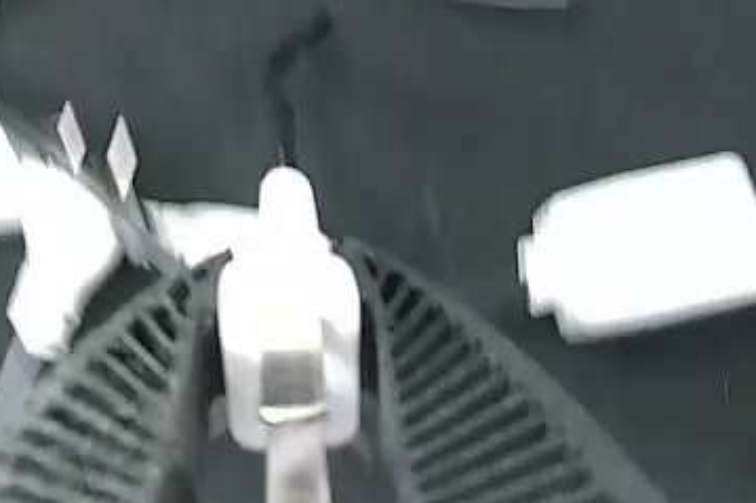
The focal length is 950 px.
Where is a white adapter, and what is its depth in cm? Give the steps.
Position in the image: (662, 245)
Edges: (628, 172), (663, 324)
Apparent span = sqrt((663 - 628)^2 + (324 - 172)^2) = 156 px
Actual span ≈ 3.5 cm
Distance from the camera = focal length * actual span / apparent span = 950 * 3.5 / 156 = 21.3 cm
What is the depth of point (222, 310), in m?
0.115
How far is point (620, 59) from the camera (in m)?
0.254
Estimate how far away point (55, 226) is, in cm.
22.0
